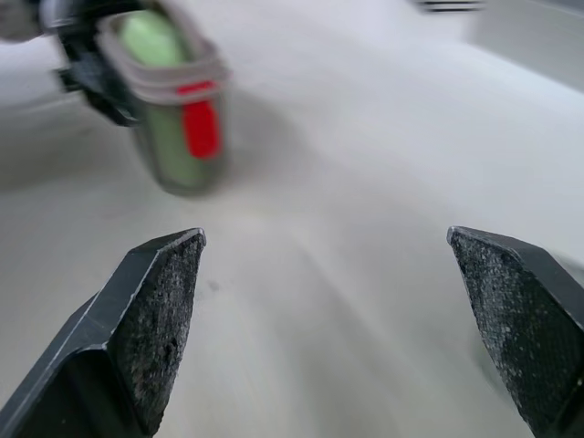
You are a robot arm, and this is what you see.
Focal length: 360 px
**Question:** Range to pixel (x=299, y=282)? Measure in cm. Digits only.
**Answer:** 16.7

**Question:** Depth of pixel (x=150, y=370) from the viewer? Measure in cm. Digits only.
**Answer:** 6.6

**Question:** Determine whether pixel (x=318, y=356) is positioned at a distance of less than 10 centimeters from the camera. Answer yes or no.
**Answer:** No.

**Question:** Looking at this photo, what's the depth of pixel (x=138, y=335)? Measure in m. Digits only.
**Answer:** 0.063

